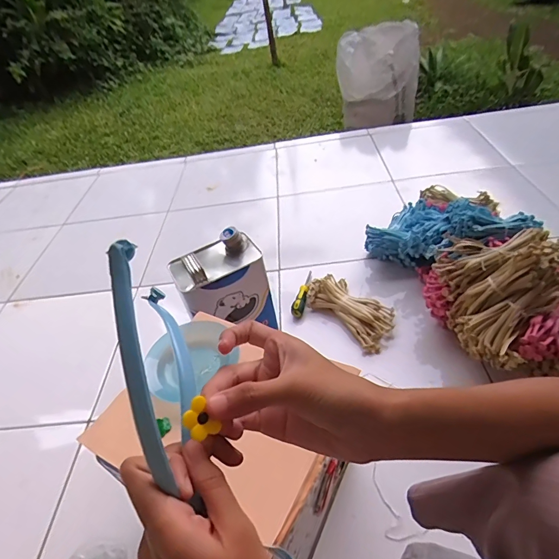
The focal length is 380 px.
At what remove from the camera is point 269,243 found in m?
1.444

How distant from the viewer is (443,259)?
0.757m

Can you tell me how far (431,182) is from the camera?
1187mm

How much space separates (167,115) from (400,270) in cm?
228.4

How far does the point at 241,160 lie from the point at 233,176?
0.087m

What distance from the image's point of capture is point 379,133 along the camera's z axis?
152.3cm

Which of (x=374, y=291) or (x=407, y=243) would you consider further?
(x=374, y=291)

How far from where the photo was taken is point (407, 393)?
0.250 metres

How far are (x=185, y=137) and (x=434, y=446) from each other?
2373 mm

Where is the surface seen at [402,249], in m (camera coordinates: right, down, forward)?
(0.281, -0.067, 0.875)

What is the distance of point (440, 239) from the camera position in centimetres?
80.2

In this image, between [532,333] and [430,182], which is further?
[430,182]

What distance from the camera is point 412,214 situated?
96.0cm

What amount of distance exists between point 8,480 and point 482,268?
37.57 inches

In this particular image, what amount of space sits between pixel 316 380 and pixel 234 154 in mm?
1454

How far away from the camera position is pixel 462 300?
703mm

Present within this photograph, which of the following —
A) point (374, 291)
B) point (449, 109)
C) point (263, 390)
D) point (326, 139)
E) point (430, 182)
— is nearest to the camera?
point (263, 390)

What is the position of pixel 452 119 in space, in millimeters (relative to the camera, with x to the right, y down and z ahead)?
(653, -604, 1447)

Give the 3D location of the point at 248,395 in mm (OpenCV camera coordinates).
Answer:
(-18, 66, 219)

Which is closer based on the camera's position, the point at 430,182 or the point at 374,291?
the point at 374,291

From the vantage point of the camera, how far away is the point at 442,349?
812 mm

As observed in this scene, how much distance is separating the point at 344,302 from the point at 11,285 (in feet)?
3.117

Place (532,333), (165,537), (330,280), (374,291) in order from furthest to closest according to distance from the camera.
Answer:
(374,291) > (330,280) > (532,333) > (165,537)
